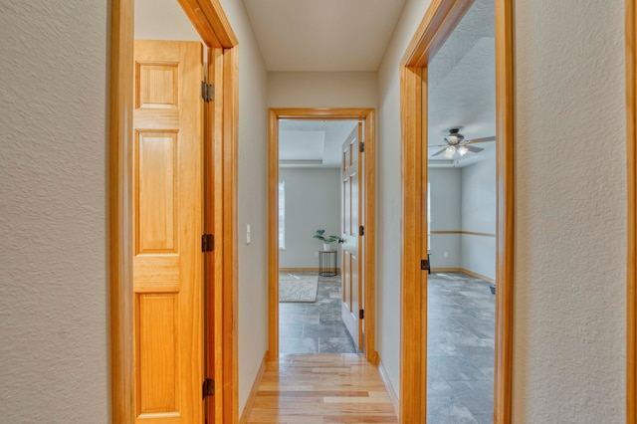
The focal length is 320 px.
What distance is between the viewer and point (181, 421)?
5.38 feet

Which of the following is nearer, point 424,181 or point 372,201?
point 424,181

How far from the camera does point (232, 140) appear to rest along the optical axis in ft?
5.55

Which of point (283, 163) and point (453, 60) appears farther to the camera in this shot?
point (283, 163)

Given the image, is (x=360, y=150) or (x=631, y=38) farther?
(x=360, y=150)

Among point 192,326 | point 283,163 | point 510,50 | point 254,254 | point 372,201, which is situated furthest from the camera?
point 283,163

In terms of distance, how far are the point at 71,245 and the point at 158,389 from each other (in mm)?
1427

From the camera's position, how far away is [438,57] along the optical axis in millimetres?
2418

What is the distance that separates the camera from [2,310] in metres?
0.47

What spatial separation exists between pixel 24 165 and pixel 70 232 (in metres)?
0.14

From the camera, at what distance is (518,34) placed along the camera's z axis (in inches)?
32.4

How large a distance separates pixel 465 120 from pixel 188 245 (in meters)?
3.98

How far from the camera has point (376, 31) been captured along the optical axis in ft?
7.34

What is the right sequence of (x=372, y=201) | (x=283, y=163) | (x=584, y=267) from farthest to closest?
(x=283, y=163)
(x=372, y=201)
(x=584, y=267)

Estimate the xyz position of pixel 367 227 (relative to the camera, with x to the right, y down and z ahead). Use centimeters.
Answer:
(43, 13, 275)

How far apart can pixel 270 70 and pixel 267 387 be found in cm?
258

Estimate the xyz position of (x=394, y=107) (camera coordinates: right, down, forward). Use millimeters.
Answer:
(517, -706, 2164)

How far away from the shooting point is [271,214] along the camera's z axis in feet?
9.15

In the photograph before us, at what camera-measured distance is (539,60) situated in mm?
745

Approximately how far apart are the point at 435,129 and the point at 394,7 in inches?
120

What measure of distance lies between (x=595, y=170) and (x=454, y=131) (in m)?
4.40

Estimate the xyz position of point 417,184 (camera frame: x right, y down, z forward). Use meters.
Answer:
(0.58, -0.16, 1.86)

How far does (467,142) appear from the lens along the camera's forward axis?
4.19 m
